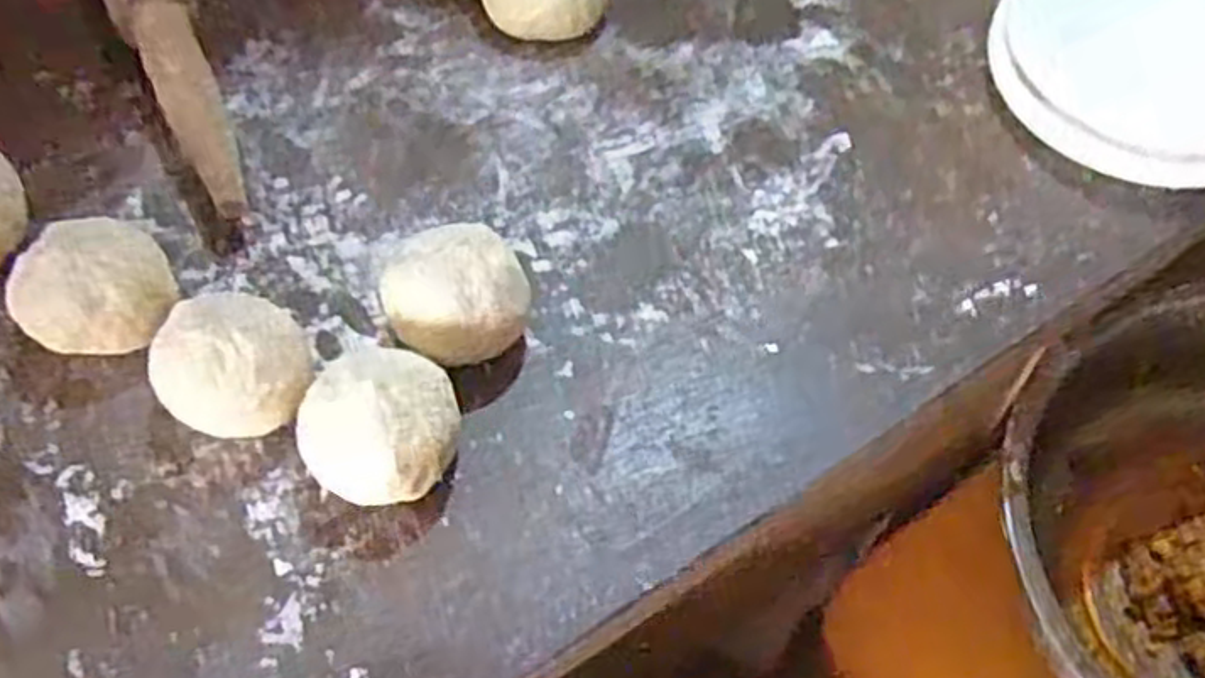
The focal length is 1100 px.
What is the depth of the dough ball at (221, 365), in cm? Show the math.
Edge pixels: (146, 365), (317, 365)
True span ≈ 6.4 cm
Span in pixels = 317 - 146 = 171 px
Depth = focal length * true span / span in pixels = 1100 * 6.4 / 171 = 41.2 cm
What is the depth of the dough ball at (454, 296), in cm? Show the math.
Edge pixels: (376, 295), (532, 295)
True span ≈ 6.2 cm
Span in pixels = 532 - 376 = 156 px
Depth = focal length * true span / span in pixels = 1100 * 6.2 / 156 = 43.7 cm
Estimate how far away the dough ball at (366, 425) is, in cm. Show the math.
Edge pixels: (294, 423), (461, 423)
True span ≈ 6.1 cm
Span in pixels = 461 - 294 = 167 px
Depth = focal length * true span / span in pixels = 1100 * 6.1 / 167 = 40.2 cm
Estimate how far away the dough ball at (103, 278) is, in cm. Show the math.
Edge pixels: (3, 292), (180, 292)
True span ≈ 6.9 cm
Span in pixels = 180 - 3 = 177 px
Depth = focal length * true span / span in pixels = 1100 * 6.9 / 177 = 42.9 cm
